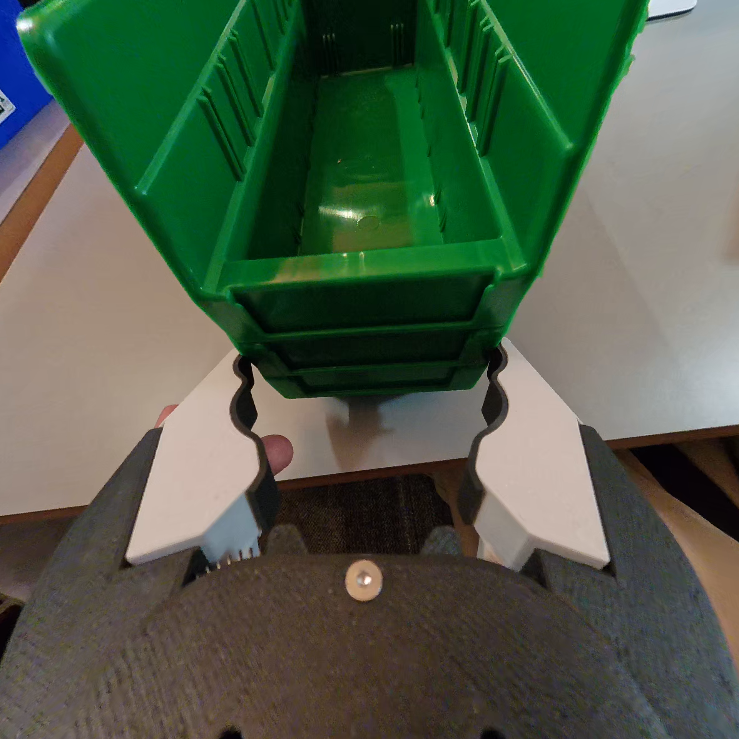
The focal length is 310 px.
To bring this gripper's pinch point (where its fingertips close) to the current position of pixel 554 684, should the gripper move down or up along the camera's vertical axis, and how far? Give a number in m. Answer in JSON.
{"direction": "down", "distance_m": 0.055}

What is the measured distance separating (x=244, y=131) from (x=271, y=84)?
50mm

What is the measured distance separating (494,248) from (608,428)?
5.37 inches

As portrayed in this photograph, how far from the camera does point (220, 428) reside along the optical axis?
3.31 inches

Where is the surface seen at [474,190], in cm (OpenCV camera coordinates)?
(4.0, -6.8, 11.7)

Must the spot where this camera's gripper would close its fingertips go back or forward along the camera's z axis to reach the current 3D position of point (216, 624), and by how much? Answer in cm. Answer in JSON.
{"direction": "back", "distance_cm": 10.7}

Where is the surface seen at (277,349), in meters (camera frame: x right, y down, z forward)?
(-0.034, -0.007, 0.114)

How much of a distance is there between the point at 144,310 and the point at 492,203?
251mm

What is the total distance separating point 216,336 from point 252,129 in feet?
0.429

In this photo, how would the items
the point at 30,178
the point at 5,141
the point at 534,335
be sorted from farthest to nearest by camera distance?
the point at 5,141 > the point at 30,178 > the point at 534,335

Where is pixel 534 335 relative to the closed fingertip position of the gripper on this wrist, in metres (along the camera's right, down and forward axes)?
(0.103, -0.007, 0.041)

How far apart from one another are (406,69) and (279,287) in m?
0.279

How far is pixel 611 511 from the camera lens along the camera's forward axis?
6.5 cm

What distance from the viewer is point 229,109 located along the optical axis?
0.111 metres

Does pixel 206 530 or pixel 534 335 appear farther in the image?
pixel 534 335

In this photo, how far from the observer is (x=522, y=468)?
7.3 centimetres

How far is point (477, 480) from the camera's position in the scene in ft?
0.233

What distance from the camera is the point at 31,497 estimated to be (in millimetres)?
177

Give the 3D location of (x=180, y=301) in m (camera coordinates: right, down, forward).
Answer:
(-0.144, -0.052, 0.236)

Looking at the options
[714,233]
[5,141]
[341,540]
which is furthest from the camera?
[341,540]

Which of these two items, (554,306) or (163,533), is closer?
(163,533)

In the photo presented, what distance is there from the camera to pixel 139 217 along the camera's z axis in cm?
7.2

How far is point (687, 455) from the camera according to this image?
0.286 metres

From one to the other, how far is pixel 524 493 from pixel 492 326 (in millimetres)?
55

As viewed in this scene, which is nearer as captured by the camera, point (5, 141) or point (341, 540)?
point (5, 141)

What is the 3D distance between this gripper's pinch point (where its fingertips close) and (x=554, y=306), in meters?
0.132

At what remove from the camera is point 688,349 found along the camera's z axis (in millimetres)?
179
